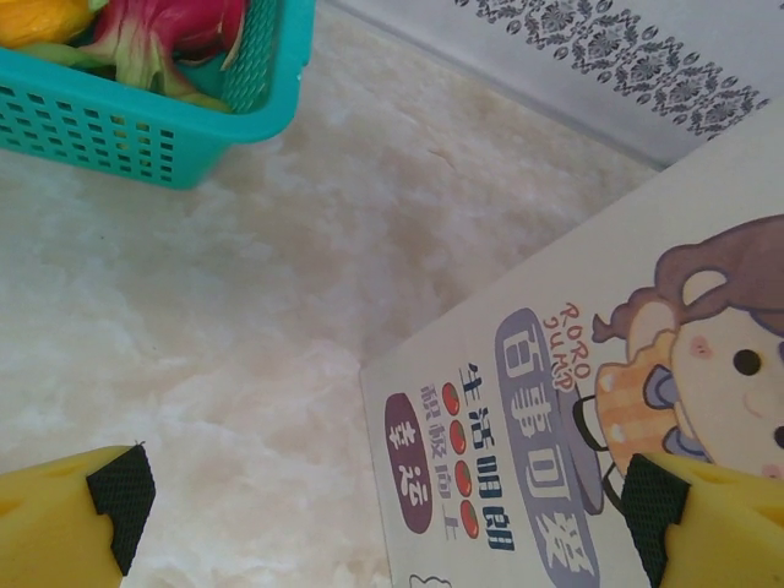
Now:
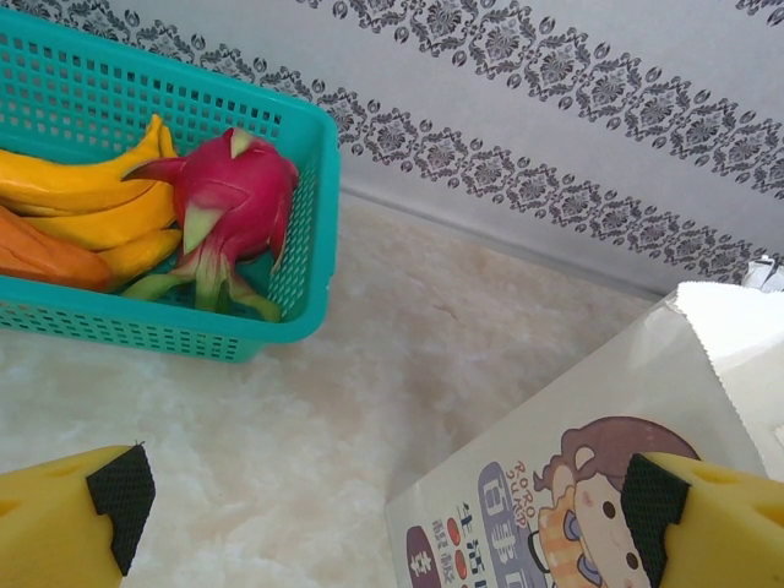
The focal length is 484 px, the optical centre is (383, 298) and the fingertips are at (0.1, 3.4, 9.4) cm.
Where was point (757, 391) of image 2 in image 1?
out of view
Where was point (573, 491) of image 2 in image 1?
[673, 338]
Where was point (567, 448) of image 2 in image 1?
[668, 276]
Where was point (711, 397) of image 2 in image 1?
out of view
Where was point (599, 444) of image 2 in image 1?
[741, 262]
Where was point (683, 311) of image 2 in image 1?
out of view
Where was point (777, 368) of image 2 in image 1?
out of view
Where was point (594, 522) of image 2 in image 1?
[710, 381]
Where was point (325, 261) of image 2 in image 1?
[296, 43]
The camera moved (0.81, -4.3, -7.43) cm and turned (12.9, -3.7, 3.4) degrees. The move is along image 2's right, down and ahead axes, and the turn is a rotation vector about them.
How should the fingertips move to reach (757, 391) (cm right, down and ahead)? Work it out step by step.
In image 1: out of view, so can't triangulate
Depth by eye: about 21.9 cm
Right of the camera: about 17.2 cm
Down from the camera: about 4.3 cm
Offset = (right, down, depth) - fingertips = (17.2, 4.3, 21.9) - (0.1, 3.4, 9.4) = (17.1, 0.9, 12.5) cm
Between the fingers? no
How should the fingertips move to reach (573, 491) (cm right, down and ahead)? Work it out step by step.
In image 1: (673, 338)
Lens distortion: small
Corrected for the turn = (673, 338) rotated by (-12.9, 3.7, -3.4) degrees = (736, 436)
Shift in x = 736 - 573 = 163 px
Pixels from centre = 736 - 383 = 353 px
Depth = (focal length * move right - pixels from centre * move ahead) / shift = (484 * 0.81 - 353 * (-7.43)) / 163 = (392.04 - (-2622.79)) / 163 = 3014.83 / 163 = 18.5 cm
Right of the camera = (x - centre x) * depth / focal length = (573 - 383) * 18.5 / 484 = 7.3 cm
Down from the camera = (y - centre y) * depth / focal length = (491 - 298) * 18.5 / 484 = 7.4 cm
Offset = (right, down, depth) - fingertips = (7.3, 7.4, 18.5) - (0.1, 3.4, 9.4) = (7.2, 4.0, 9.1) cm
Between the fingers? no
